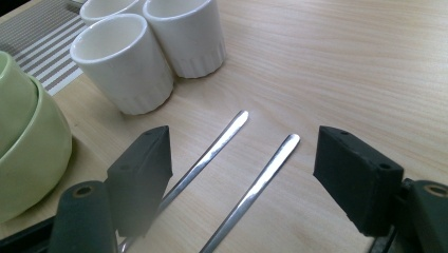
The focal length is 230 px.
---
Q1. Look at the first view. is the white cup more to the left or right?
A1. Left.

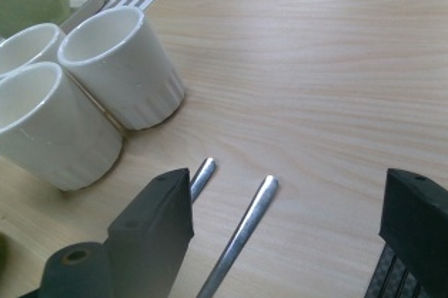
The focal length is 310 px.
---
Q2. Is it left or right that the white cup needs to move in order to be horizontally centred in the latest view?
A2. Right.

